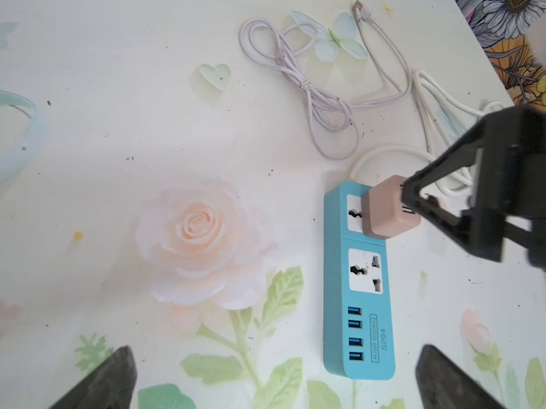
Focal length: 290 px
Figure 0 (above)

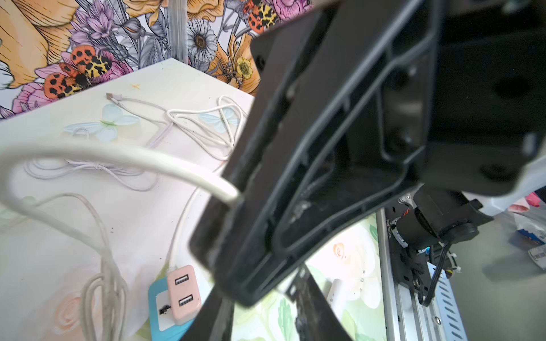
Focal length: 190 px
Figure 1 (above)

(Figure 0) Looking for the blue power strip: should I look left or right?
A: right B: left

A

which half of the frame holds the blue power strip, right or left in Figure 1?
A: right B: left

B

